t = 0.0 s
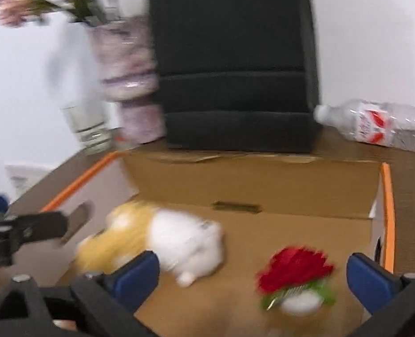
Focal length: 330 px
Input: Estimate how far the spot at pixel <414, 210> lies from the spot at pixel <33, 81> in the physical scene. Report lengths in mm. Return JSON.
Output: {"value_mm": 1003}
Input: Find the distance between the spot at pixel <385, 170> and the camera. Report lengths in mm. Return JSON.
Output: {"value_mm": 272}
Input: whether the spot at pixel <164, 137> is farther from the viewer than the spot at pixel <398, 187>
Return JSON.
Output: {"value": true}
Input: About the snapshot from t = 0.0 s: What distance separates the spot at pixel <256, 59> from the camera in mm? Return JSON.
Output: {"value_mm": 452}
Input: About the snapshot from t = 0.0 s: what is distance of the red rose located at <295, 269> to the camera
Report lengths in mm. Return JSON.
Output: {"value_mm": 233}
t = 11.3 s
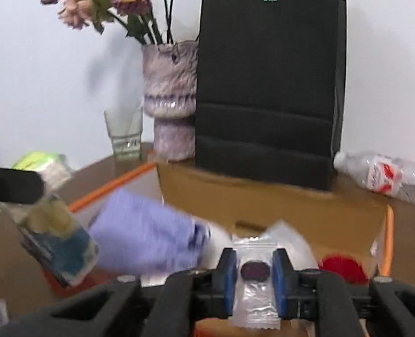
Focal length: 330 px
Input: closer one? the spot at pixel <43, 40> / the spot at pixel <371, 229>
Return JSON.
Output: {"value": "spot at pixel <371, 229>"}
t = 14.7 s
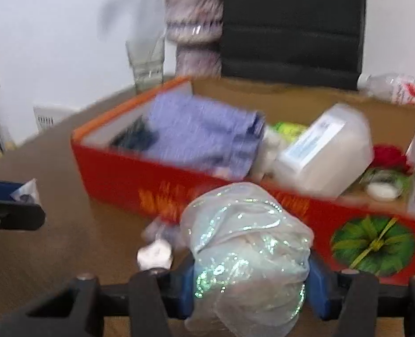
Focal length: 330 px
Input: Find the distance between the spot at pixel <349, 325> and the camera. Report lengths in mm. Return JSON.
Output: {"value_mm": 61}
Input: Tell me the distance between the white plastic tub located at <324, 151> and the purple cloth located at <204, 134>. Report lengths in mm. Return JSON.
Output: {"value_mm": 127}
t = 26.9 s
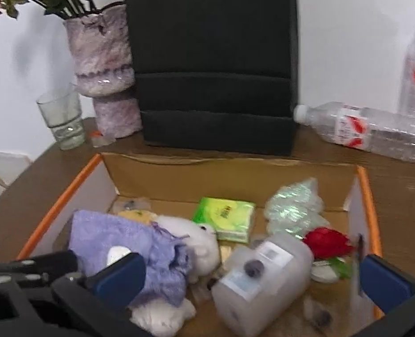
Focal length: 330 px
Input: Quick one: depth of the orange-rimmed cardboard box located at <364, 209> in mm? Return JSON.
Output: {"value_mm": 295}
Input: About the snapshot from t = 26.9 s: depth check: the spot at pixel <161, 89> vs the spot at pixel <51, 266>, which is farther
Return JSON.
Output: {"value": "spot at pixel <161, 89>"}
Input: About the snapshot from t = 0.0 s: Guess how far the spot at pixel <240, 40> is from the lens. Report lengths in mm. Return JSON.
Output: {"value_mm": 451}
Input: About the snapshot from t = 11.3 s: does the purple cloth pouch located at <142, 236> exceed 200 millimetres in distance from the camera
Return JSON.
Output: {"value": true}
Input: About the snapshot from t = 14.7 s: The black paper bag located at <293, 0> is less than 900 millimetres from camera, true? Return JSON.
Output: {"value": true}
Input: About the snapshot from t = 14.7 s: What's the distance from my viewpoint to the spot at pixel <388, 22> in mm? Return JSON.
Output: {"value_mm": 519}
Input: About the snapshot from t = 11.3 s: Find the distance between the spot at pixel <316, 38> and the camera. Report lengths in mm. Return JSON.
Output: {"value_mm": 457}
